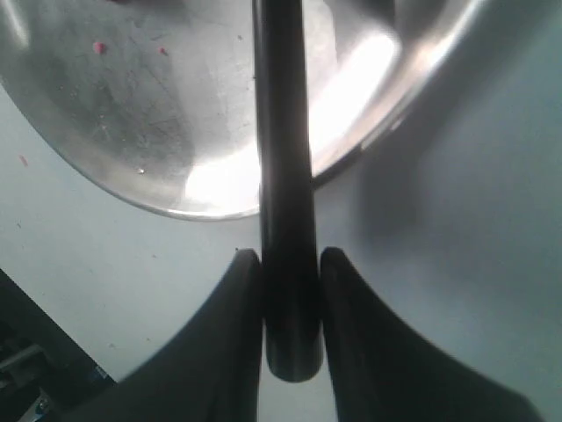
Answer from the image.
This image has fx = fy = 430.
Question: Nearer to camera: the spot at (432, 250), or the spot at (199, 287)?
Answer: spot at (432, 250)

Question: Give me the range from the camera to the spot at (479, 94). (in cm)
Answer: 11.7

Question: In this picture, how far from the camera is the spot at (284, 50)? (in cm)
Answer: 10.8

